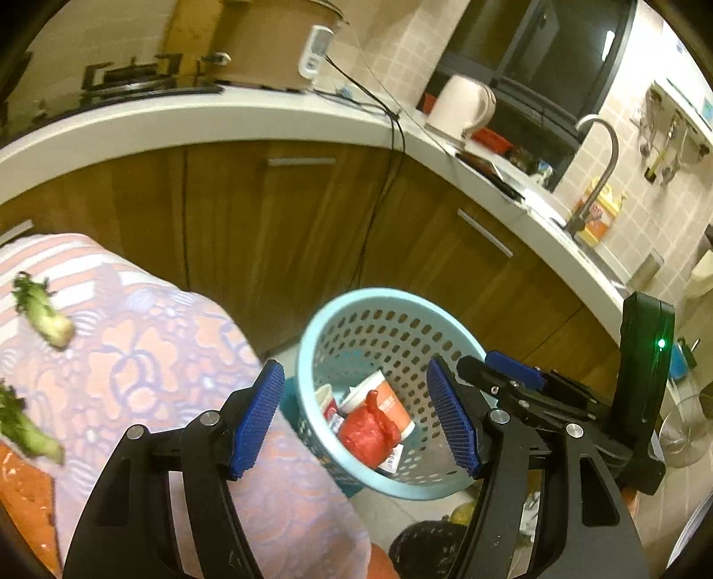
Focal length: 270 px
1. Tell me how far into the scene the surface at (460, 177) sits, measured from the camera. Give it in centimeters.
47.1 cm, roughly.
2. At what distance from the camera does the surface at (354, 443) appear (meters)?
It's roughly 0.329 m from the lens.
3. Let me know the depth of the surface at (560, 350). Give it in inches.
I'd say 17.4 in.
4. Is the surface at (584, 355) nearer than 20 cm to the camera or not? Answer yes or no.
no
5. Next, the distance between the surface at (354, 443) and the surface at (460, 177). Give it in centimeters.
It comes to 49.4 cm.
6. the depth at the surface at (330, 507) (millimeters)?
About 141 mm.
